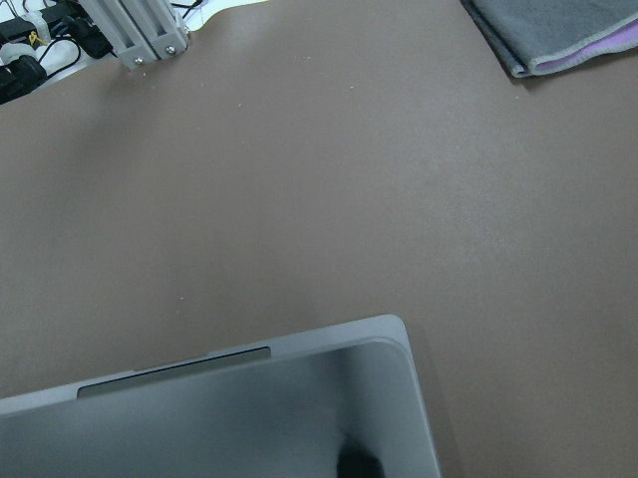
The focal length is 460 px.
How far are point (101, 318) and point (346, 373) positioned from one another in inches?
7.50

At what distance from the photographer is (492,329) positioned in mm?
272

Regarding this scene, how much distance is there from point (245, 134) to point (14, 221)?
0.220 metres

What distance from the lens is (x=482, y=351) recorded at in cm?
26.8

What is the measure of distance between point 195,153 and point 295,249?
0.441 ft

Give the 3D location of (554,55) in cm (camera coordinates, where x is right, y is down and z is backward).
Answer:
(17.0, -13.3, -33.4)

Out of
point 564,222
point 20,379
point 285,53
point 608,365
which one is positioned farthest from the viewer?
point 285,53

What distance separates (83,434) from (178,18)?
1.186 ft

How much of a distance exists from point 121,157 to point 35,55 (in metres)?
0.328

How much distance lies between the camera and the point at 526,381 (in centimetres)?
25.6

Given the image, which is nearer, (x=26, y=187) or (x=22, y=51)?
(x=26, y=187)

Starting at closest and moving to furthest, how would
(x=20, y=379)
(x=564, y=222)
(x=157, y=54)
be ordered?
(x=564, y=222)
(x=20, y=379)
(x=157, y=54)

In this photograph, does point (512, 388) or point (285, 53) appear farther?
point (285, 53)

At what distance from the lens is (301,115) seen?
38.2 cm

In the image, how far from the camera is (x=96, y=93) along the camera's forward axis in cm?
45.8

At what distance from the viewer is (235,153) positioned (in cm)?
38.0

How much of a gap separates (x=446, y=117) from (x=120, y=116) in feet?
0.975

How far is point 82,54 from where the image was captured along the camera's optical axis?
0.646m

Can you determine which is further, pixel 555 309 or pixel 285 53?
pixel 285 53

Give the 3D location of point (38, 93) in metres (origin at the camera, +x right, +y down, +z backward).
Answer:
(-0.295, -0.151, -0.481)

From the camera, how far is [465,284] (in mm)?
288

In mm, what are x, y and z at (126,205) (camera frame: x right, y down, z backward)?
(-161, -26, -383)

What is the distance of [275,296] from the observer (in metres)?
0.315
